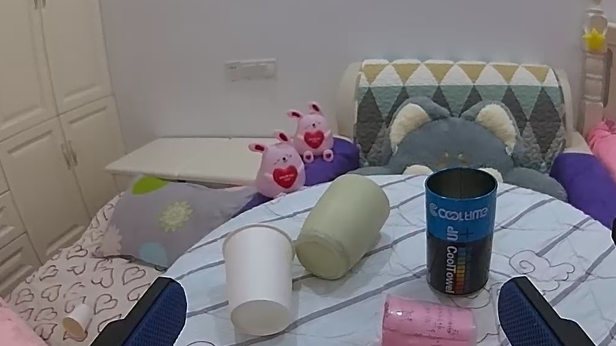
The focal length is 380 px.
Prompt: Is it true that the pale green cup at (342, 226) is closer to the camera than the small pink cup at (428, 329)?
Response: no

Prompt: If this photo were printed on thin paper and viewed through the back against a light, would the white paper cup at (257, 281) appear to the left or right of the small pink cup at (428, 329)?
Response: right

Prompt: Tap the white paper cup at (257, 281) on its right side, camera view. Does the white paper cup at (257, 281) end up farther or closer, relative to the small pink cup at (428, 329)?
Response: farther

Prompt: Would rotating the camera to the left push the blue Cooltime tin at (460, 237) further from the centre of view?
Response: yes

